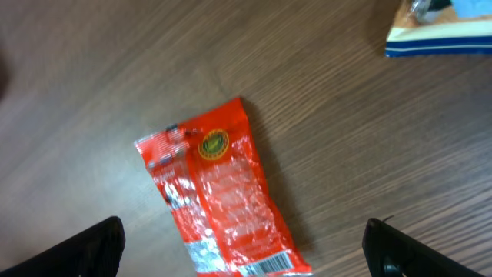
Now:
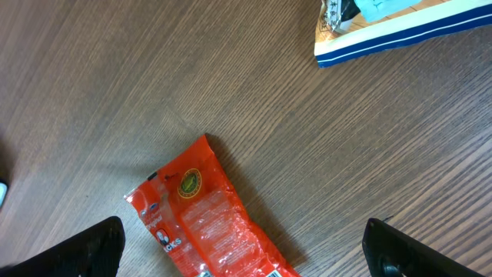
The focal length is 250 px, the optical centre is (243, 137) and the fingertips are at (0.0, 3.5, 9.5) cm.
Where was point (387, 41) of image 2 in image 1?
[468, 44]
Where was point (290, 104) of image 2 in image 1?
[341, 87]
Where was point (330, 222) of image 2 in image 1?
[349, 216]
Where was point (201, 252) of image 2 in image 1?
[210, 217]
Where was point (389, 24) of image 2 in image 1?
[482, 25]
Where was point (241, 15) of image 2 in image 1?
out of view
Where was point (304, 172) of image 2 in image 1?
[335, 160]
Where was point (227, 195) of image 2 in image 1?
[252, 166]
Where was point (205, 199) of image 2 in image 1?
[228, 164]
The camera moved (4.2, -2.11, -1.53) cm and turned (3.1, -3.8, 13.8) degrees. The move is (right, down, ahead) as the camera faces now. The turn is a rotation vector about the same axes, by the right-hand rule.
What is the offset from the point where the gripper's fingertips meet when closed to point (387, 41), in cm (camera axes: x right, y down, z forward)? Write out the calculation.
Match in image 1: (468, 44)
Lens distortion: small
Corrected for the turn = (468, 44) rotated by (-3.1, 3.8, -13.8) degrees = (465, 0)
Shift in x = 465 − 387 = 78 px
Pixels from centre = 465 − 243 = 222 px
Depth = (focal length × move right − pixels from centre × move ahead) ÷ shift = (250 × 4.2 − 222 × (-1.53)) ÷ 78 = (1050 − (-339.66)) ÷ 78 = 1389.66 ÷ 78 = 17.8 cm
Right of the camera = (x − centre x) × depth ÷ focal length = (387 − 243) × 17.8 ÷ 250 = 10.3 cm
Down from the camera = (y − centre y) × depth ÷ focal length = (41 − 137) × 17.8 ÷ 250 = -6.8 cm
From the fingertips = (right, down, depth) − fingertips = (10.3, -6.8, 17.8) − (0.0, 3.5, 9.5) = (10.3, -10.3, 8.3) cm
Would closing now pinch that exact spot? no
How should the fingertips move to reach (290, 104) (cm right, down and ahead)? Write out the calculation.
Match in image 1: (341, 87)
Lens distortion: small
Corrected for the turn = (341, 87) rotated by (-3.1, 3.8, -13.8) degrees = (346, 75)
Shift in x = 346 − 290 = 56 px
Pixels from centre = 346 − 243 = 103 px
Depth = (focal length × move right − pixels from centre × move ahead) ÷ shift = (250 × 4.2 − 103 × (-1.53)) ÷ 56 = (1050 − (-157.59)) ÷ 56 = 1207.59 ÷ 56 = 21.6 cm
Right of the camera = (x − centre x) × depth ÷ focal length = (290 − 243) × 21.6 ÷ 250 = 4.1 cm
Down from the camera = (y − centre y) × depth ÷ focal length = (104 − 137) × 21.6 ÷ 250 = -2.9 cm
From the fingertips = (right, down, depth) − fingertips = (4.1, -2.9, 21.6) − (0.0, 3.5, 9.5) = (4.1, -6.4, 12.1) cm
Would closing now pinch that exact spot? no
